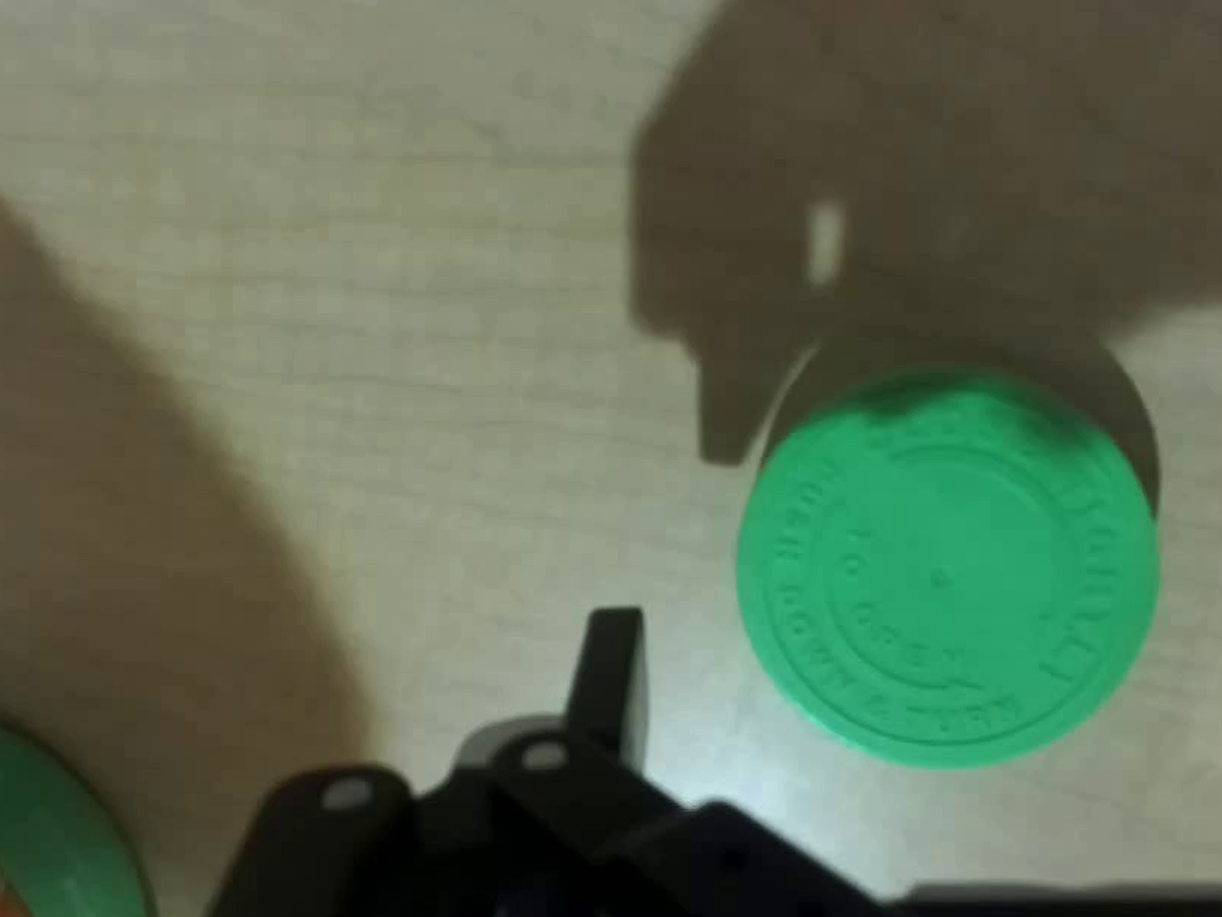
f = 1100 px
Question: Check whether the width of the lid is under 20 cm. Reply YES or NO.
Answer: YES.

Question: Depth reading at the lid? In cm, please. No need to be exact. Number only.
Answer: 19

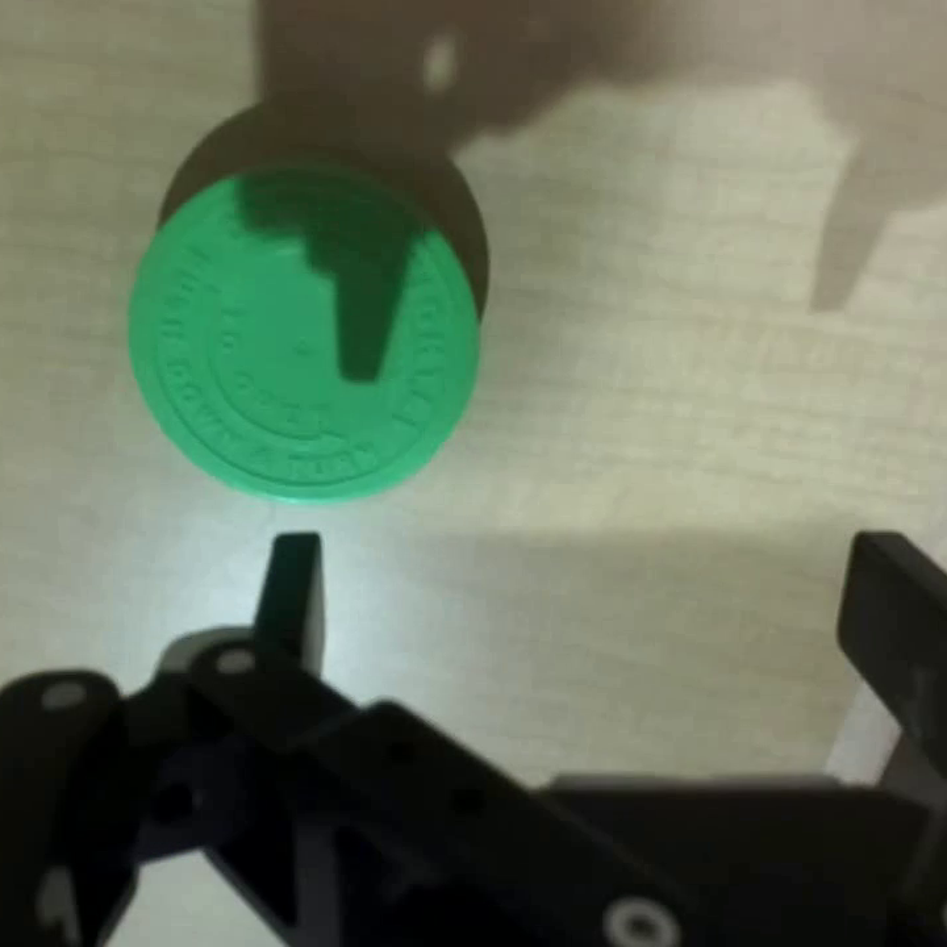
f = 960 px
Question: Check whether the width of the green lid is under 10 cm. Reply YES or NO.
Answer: YES.

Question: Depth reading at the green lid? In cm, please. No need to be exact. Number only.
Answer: 19

